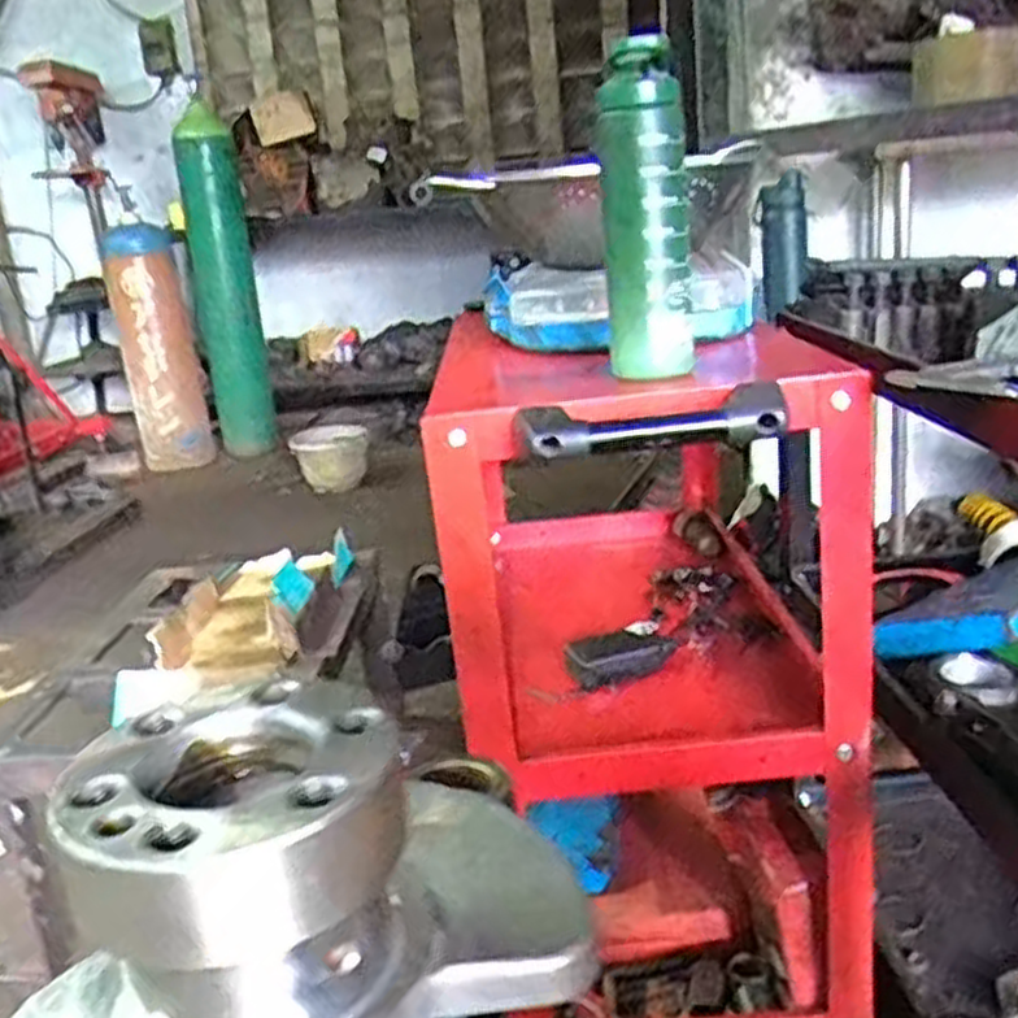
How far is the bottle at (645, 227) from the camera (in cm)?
80.4
